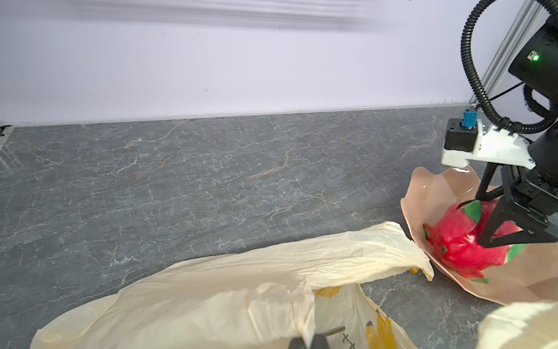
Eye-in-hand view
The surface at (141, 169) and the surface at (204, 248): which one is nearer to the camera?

The surface at (204, 248).

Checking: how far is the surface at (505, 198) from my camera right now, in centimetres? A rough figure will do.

Approximately 29 cm.

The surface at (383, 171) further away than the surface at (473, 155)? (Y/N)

Y.

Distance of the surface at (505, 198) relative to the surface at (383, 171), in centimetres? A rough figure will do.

Approximately 27 cm.

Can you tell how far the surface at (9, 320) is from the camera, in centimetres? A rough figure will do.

Approximately 33 cm.

